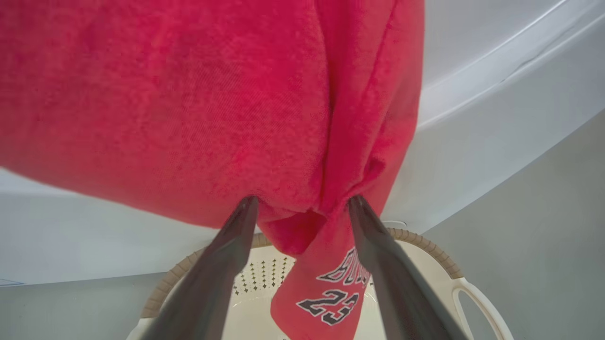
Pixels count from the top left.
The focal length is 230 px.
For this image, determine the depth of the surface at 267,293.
~31.3 centimetres.
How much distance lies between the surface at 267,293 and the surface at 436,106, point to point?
~29.5 centimetres.
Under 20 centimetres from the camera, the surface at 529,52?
Yes.
